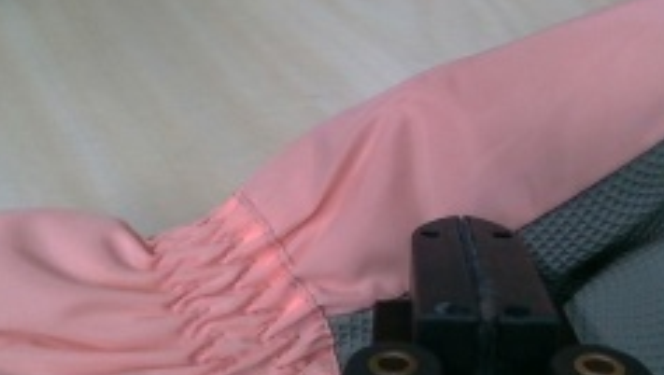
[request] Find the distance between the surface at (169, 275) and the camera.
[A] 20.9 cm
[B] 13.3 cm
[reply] B
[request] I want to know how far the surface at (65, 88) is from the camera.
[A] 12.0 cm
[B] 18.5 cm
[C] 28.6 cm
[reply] B
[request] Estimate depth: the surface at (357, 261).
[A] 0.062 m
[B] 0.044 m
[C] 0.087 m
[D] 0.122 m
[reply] D
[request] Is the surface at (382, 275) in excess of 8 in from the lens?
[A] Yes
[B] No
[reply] B
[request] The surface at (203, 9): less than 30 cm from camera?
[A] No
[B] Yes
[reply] B
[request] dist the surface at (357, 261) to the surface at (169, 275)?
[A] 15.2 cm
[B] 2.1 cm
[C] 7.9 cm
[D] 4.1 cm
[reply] D
